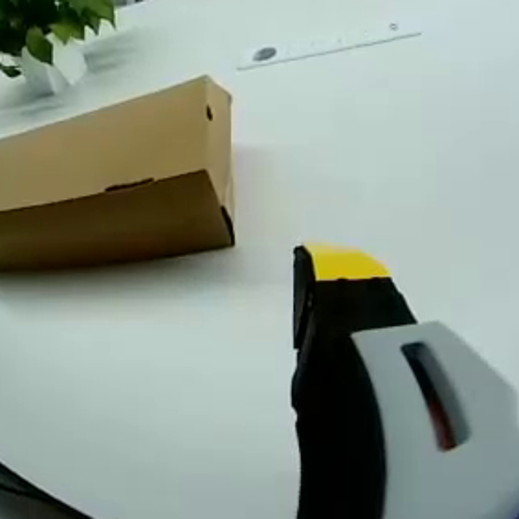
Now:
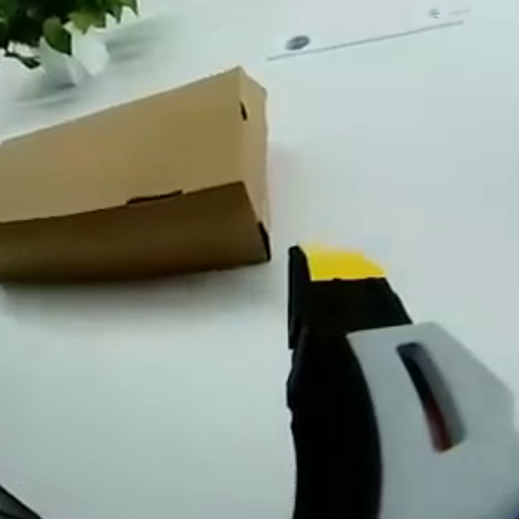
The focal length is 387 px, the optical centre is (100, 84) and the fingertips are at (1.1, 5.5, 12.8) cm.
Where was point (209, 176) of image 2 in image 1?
[177, 167]
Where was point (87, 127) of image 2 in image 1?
[67, 129]
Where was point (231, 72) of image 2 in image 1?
[199, 79]
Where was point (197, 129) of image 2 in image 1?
[166, 128]
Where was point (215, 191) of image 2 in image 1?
[182, 179]
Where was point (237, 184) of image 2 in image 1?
[201, 172]
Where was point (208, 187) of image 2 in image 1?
[176, 175]
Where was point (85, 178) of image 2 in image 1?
[68, 172]
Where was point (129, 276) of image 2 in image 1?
[107, 262]
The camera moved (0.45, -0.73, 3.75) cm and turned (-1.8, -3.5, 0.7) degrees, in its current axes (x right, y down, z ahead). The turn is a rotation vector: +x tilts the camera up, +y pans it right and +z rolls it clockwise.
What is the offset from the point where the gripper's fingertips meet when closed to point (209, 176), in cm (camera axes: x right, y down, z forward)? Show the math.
In image 1: (177, 167)
Lens distortion: too large to triangulate
Estimated depth: about 22.9 cm
Right of the camera: about 6.8 cm
Down from the camera: about 5.7 cm
From the fingertips = (right, down, depth) - fingertips = (6.8, 5.7, 22.9) - (1.1, 5.5, 12.8) = (5.7, 0.2, 10.1) cm
Between the fingers? no
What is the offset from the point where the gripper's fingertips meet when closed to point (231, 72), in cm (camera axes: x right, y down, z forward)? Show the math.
In image 1: (199, 79)
Lens distortion: small
Corrected for the turn = (199, 79) rotated by (1.8, 3.5, -0.7) degrees = (225, 65)
Shift in y = 65 - 72 = -7 px, too small to triangulate
Estimated depth: about 32.9 cm
Right of the camera: about 11.6 cm
Down from the camera: about -1.1 cm
From the fingertips = (right, down, depth) - fingertips = (11.6, -1.1, 32.9) - (1.1, 5.5, 12.8) = (10.5, -6.6, 20.1) cm
Between the fingers? no
